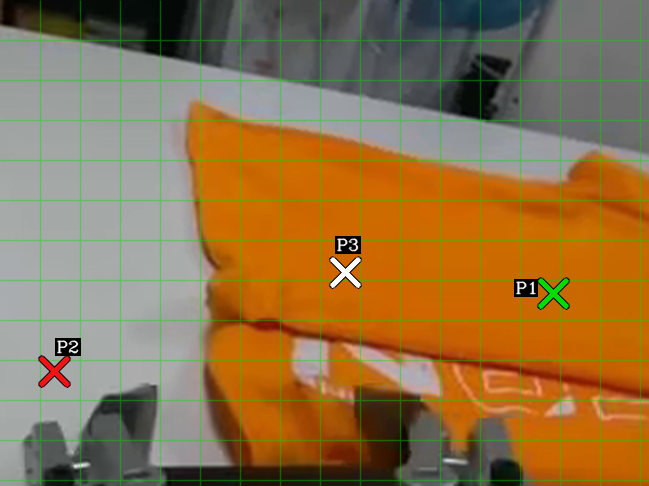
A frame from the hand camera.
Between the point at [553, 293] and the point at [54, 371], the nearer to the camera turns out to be the point at [54, 371].
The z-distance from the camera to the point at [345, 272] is 33.6 cm.
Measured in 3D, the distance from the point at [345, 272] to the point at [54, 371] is 15.5 cm.
